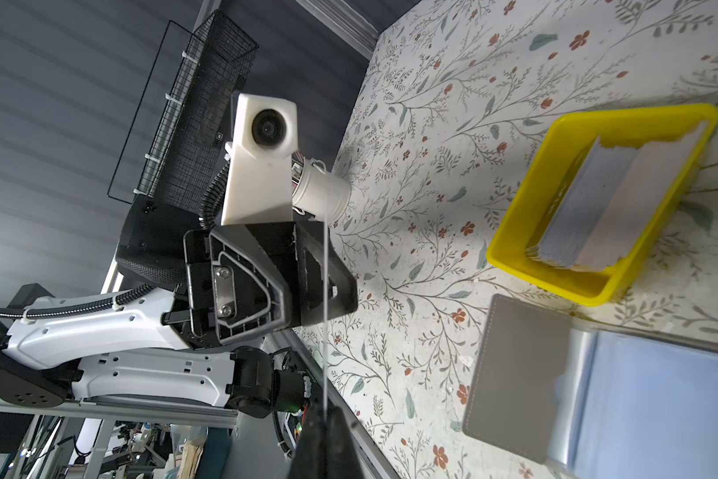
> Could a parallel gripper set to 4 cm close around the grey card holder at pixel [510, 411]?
no
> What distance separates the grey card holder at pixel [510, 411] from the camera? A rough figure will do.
22 cm
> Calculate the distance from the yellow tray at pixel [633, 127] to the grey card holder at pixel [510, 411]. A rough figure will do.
21 cm
